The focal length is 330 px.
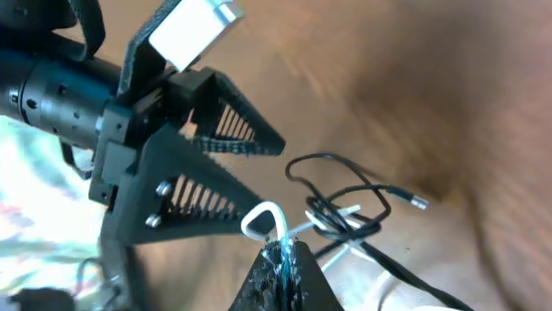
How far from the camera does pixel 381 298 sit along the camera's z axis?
291 millimetres

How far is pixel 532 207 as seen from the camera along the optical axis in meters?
0.248

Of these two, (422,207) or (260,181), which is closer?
(422,207)

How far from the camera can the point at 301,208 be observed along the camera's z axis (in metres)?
0.373

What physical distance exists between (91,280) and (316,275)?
1.832ft

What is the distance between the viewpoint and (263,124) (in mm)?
258

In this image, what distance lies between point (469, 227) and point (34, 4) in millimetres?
336

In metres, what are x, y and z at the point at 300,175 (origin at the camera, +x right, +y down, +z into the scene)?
(0.030, 0.023, 0.390)

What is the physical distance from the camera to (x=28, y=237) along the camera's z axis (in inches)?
37.49

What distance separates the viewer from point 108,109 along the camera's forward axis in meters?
0.162

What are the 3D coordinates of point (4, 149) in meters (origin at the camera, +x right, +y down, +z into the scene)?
(-0.652, -0.013, 0.778)

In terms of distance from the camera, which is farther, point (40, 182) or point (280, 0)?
point (40, 182)

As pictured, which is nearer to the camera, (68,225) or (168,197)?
(168,197)

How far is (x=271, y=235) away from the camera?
0.185 meters

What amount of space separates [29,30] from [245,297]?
0.653 ft

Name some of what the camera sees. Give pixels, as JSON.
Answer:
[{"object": "white cable", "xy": [281, 222]}]

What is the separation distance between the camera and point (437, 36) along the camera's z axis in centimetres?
34.5

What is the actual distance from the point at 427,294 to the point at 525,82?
20.2 cm
